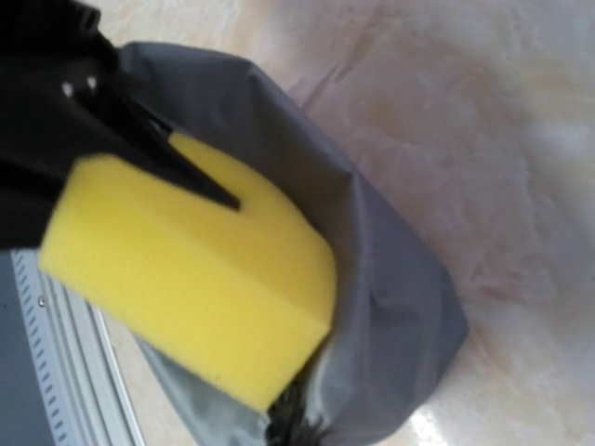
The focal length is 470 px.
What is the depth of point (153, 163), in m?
0.142
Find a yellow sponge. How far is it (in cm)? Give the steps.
Pixel: (228, 288)
Endpoints: (73, 168), (321, 339)
Apparent size = √((321 - 73)² + (339 - 168)²) = 301 px
Real size ≈ 7.5 cm
Distance = focal length · real size / apparent size = 470 · 7.5 / 301 = 11.7 cm
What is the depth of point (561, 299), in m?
0.157
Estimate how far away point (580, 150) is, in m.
0.157
